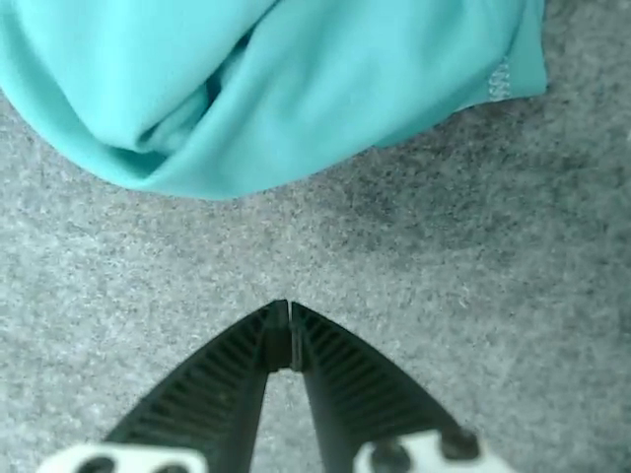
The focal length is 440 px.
Query: From the camera's point of view, which is nearer: the spot at (512, 170) or the teal shirt at pixel (277, 79)?
Result: teal shirt at pixel (277, 79)
Query: From the camera's point of view, which is nearer: the spot at (138, 107) or the spot at (271, 255)?
Result: spot at (138, 107)
Query: From the camera's point of view, which is nearer: the spot at (18, 235) or the spot at (444, 105)?
Result: spot at (444, 105)
Query: From the camera's point of view, which is nearer: the spot at (246, 357) or the spot at (158, 303)?
Result: spot at (246, 357)
